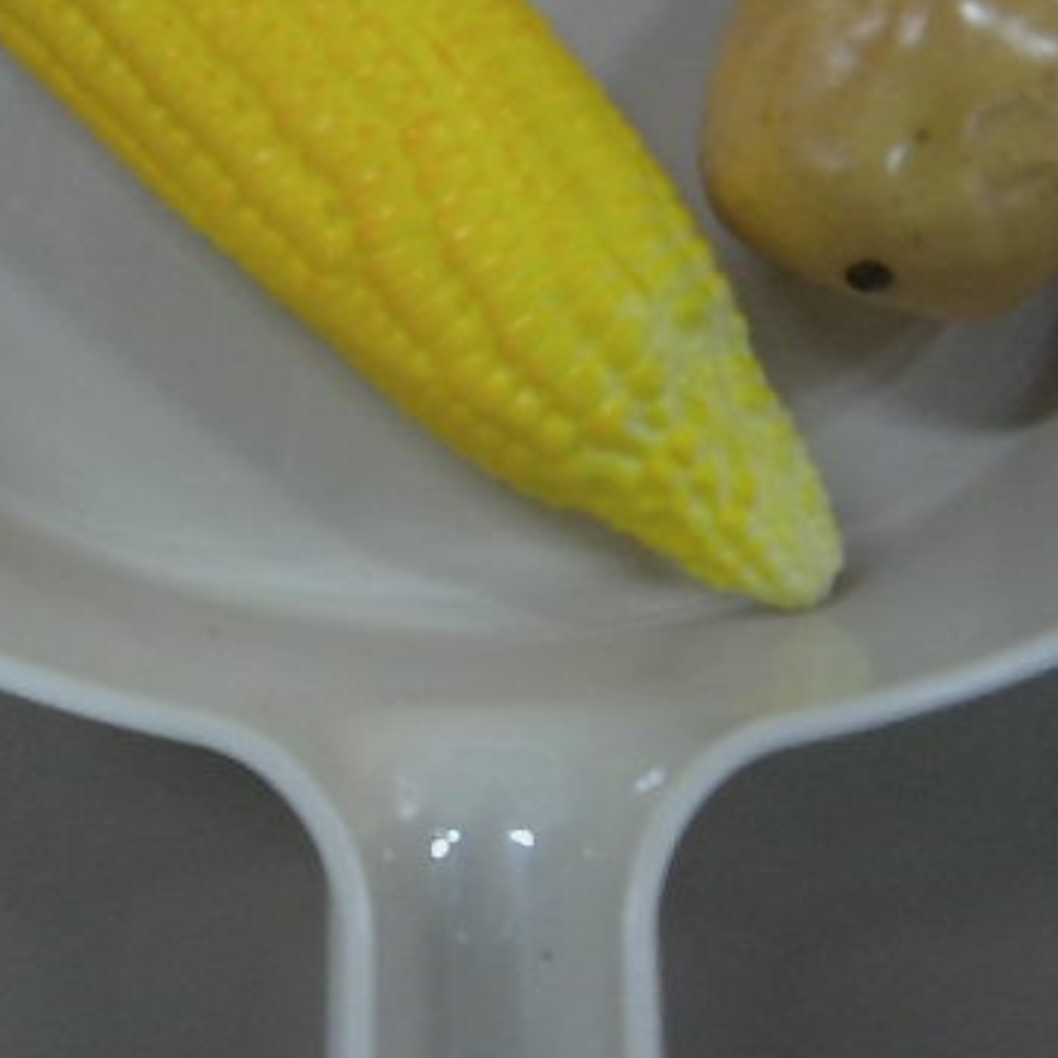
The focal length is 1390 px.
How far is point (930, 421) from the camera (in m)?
0.198
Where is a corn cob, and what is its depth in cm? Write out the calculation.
Position in the image: (283, 22)
Endpoints: (258, 279), (526, 4)
Apparent size = √((526 - 258)² + (279 - 4)²) = 384 px
Physical size ≈ 4.6 cm
Depth = focal length × physical size / apparent size = 1390 × 4.6 / 384 = 16.7 cm
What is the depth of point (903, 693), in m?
0.148
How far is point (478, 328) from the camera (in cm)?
16.1
